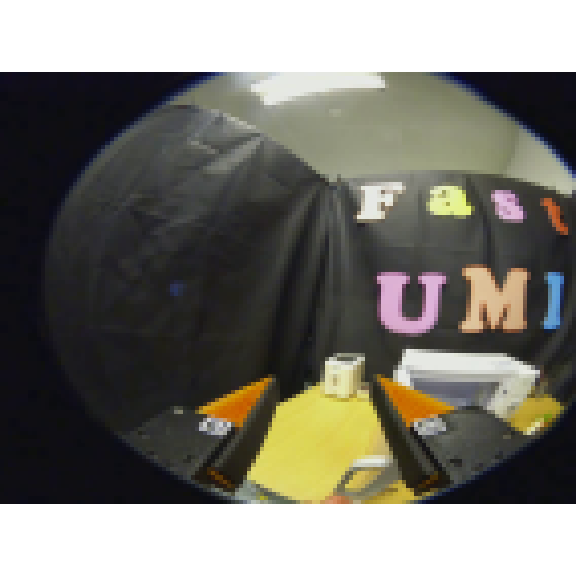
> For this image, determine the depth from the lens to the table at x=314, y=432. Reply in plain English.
14.1 inches from the camera.
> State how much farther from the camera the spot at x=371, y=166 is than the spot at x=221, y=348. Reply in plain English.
Something like 20.5 inches.
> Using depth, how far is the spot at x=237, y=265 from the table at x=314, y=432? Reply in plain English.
They're about 23.8 inches apart.
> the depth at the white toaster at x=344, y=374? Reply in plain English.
Around 23.3 inches.
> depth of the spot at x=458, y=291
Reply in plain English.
That's 20.2 inches.
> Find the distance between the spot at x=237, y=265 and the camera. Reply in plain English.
Maybe 24.3 inches.
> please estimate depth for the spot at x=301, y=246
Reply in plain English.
Roughly 34.1 inches.
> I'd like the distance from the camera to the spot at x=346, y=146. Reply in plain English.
Its depth is about 47.5 inches.
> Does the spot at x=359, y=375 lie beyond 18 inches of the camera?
yes
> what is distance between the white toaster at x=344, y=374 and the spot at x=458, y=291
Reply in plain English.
Looks like 22.3 inches.
